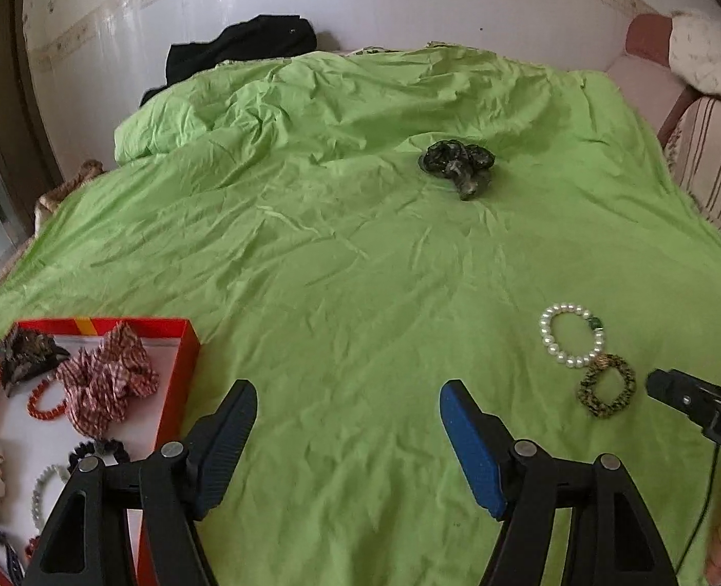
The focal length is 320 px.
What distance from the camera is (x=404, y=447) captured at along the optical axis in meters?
0.17

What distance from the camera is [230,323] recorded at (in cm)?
23.5

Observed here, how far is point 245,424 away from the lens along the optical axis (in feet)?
0.30

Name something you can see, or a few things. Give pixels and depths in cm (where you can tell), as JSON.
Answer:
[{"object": "pearl bracelet", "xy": [571, 336]}, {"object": "cushion", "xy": [712, 61]}, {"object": "dark scrunchie", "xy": [457, 162], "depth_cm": 35.5}, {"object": "red tray", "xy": [183, 364], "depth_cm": 18.9}, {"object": "band", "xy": [606, 393]}]

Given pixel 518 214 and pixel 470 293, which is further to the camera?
pixel 518 214

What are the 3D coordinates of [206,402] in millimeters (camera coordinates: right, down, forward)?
(-103, 74, 185)

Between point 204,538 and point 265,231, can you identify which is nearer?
point 204,538

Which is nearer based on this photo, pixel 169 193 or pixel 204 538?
pixel 204 538

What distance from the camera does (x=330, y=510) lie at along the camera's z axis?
14.1 centimetres

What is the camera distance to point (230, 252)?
0.30 meters

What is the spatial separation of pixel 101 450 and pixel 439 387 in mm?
238

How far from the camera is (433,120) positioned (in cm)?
42.6

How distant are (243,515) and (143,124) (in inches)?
25.98

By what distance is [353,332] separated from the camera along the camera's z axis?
232 millimetres

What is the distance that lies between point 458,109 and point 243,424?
0.51 meters

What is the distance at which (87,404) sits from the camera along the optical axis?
144 millimetres

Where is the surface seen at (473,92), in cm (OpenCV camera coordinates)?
(18.5, -32.4, 41.1)

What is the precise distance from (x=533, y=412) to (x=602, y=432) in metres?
0.06
